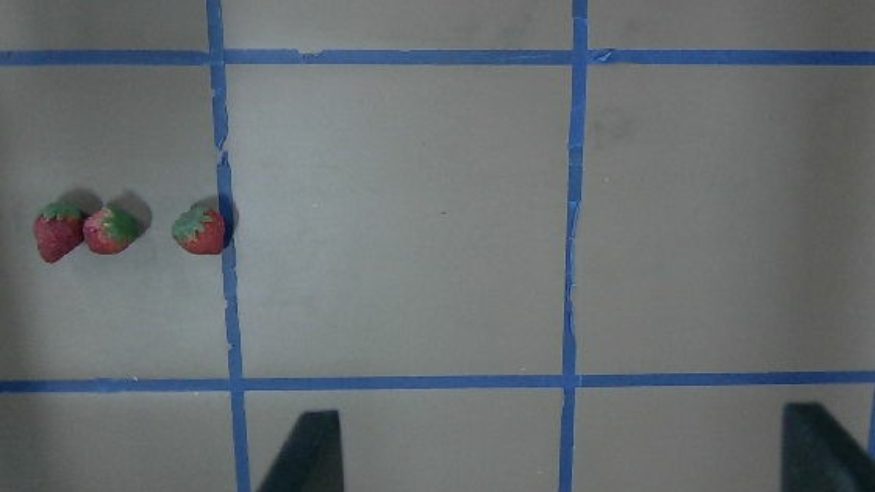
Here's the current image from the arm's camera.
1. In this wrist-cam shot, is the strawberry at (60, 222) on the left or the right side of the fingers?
left
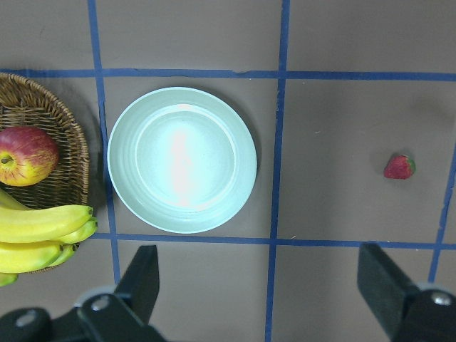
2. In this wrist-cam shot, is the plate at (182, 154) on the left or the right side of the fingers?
left
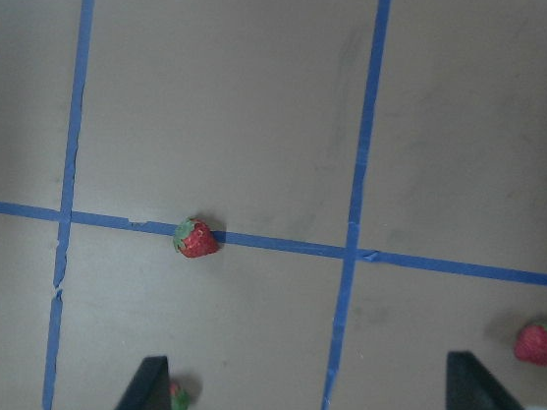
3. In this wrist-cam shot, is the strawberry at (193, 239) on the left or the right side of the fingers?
left
